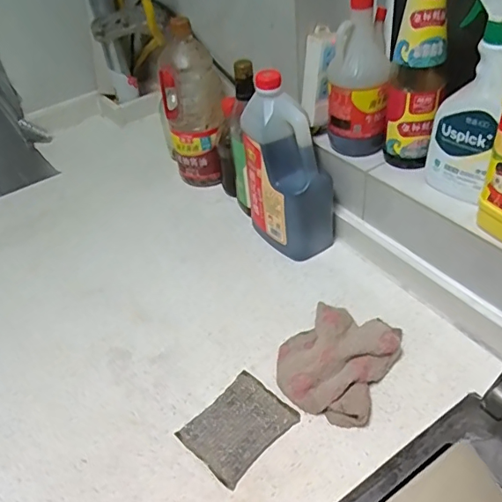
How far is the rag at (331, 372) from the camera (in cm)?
62.4
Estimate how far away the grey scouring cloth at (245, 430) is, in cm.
57.5
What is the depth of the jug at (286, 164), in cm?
74.3
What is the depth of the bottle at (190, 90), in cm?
91.7
